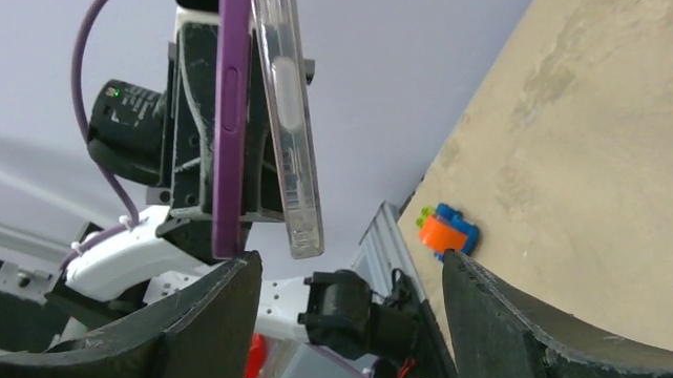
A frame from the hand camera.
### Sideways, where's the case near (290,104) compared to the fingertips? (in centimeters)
Approximately 1.5 cm left.

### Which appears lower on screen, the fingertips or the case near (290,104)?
The fingertips are lower in the picture.

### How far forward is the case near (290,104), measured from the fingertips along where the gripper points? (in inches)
About 1.0 in along the axis.

